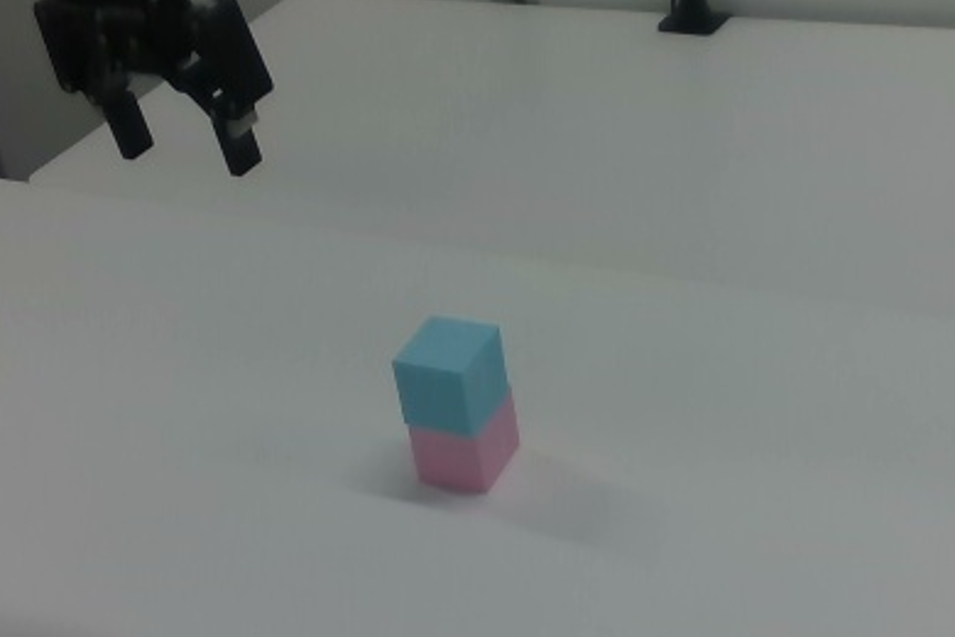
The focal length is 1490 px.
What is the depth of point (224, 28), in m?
0.796
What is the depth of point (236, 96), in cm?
80.7
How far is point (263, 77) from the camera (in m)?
0.819
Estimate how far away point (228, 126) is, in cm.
83.5
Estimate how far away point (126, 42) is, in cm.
82.1
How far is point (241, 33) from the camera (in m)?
0.805
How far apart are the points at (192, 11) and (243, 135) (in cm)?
7.7
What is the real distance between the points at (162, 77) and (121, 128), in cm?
8.2
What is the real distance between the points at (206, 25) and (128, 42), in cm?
5.9
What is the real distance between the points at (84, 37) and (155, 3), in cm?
9.7
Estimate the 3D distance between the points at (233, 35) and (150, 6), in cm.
4.8
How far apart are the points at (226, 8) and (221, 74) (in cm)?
3.5
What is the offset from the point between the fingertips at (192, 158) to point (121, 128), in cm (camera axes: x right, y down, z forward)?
-4.4, -1.9, 0.9
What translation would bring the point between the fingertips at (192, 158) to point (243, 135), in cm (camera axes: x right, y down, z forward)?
3.8, -0.7, -4.7
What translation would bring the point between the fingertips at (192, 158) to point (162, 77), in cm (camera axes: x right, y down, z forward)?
-0.5, -3.8, -6.0
